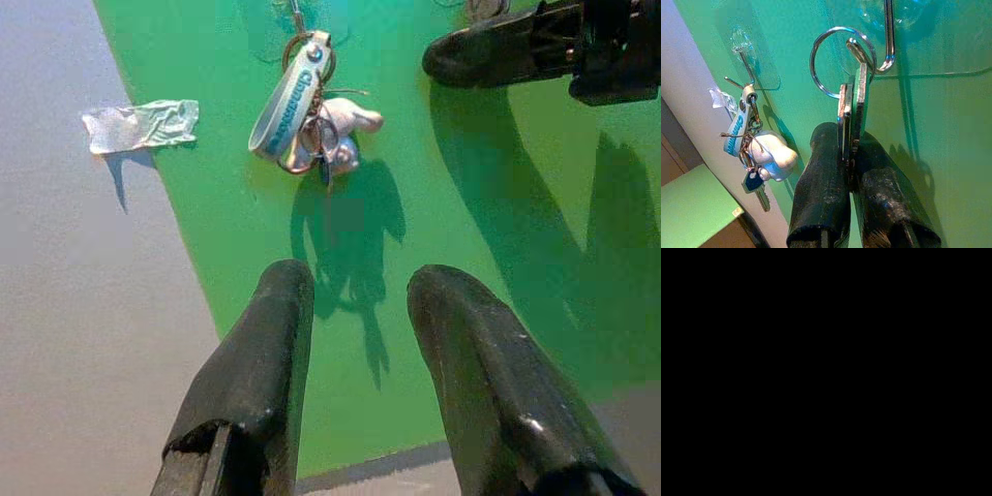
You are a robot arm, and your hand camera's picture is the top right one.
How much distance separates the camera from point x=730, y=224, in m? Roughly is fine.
0.62
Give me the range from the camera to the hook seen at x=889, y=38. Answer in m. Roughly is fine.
0.07
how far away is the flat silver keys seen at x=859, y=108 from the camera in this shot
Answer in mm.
66
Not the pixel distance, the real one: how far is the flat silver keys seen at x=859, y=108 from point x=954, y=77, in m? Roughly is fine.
0.03
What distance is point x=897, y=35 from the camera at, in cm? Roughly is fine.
7
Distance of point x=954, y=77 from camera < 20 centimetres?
Yes
